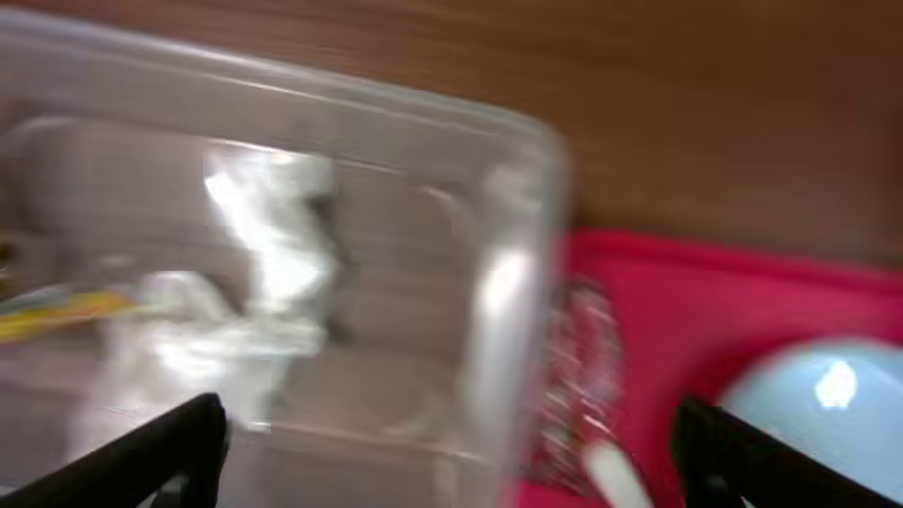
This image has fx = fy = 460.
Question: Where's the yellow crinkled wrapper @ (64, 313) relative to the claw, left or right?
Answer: left

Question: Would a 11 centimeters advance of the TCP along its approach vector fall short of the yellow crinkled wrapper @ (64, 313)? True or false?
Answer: true

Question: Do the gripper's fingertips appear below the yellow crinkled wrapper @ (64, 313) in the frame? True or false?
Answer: true

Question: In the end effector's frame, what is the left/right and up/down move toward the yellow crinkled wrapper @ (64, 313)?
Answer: left 22.1 centimeters, down 7.1 centimeters

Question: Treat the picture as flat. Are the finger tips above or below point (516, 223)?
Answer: below

